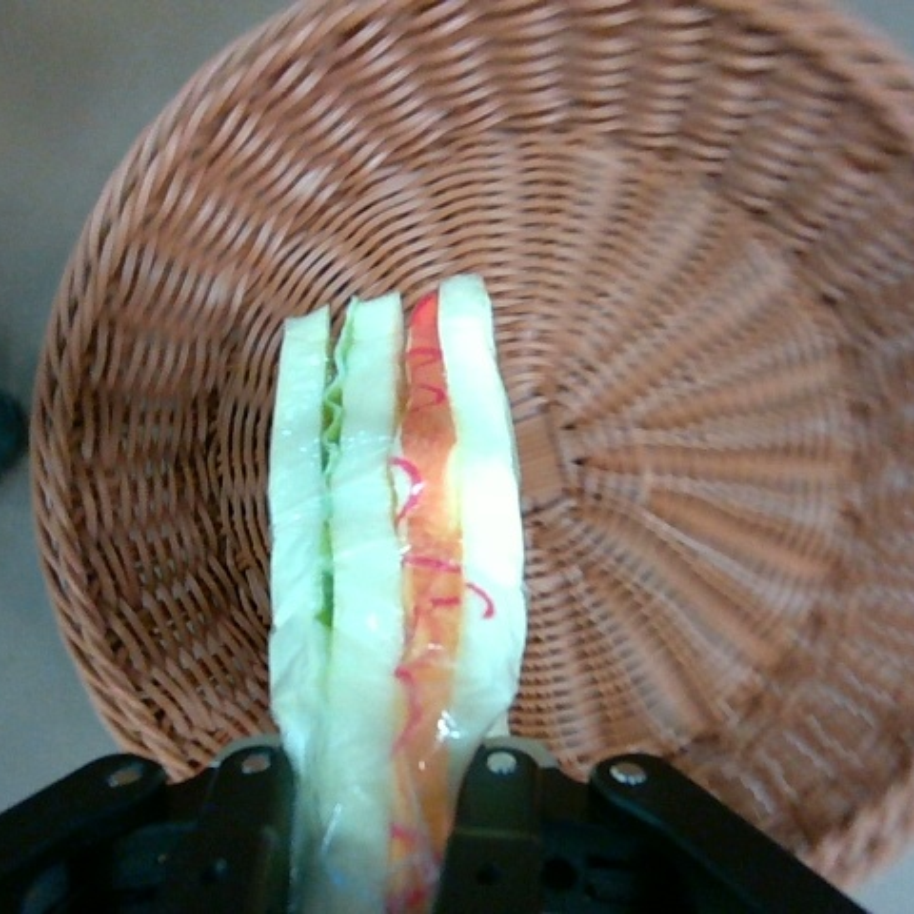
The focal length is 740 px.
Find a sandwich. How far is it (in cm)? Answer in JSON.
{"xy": [395, 574], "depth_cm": 12.7}
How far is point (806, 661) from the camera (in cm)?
23.3
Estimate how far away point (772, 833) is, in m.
0.211
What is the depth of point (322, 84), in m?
0.219
